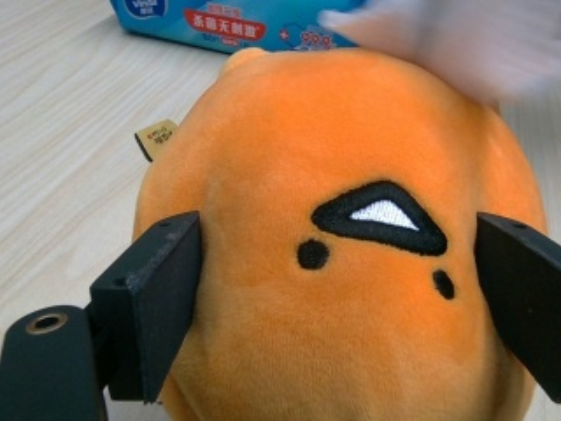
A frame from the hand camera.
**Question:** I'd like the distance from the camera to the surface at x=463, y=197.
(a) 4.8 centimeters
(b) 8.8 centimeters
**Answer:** b

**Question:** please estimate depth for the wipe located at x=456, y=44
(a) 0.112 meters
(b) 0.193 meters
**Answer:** a

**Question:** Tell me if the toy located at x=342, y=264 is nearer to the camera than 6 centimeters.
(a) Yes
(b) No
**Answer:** b

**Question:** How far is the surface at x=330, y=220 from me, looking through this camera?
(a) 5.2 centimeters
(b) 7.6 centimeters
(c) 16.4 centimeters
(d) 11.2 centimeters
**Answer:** b

